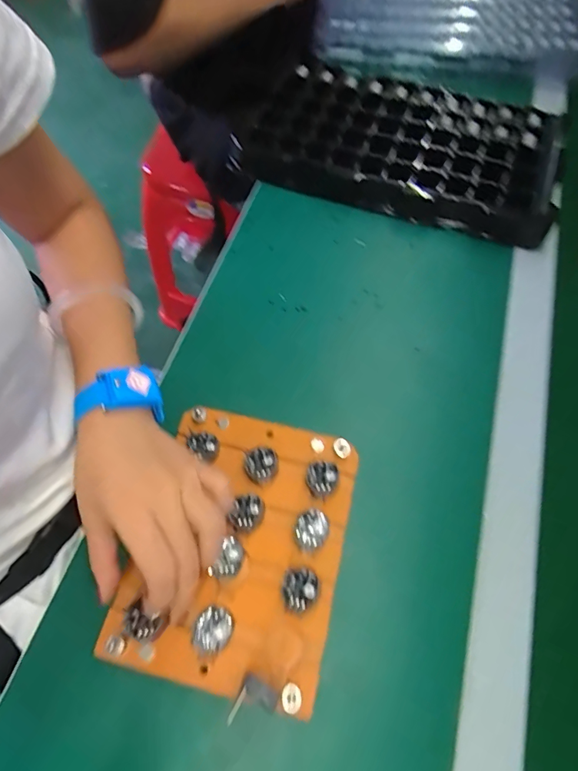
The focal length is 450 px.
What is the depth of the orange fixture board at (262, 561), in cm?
33.0
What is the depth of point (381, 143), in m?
0.514
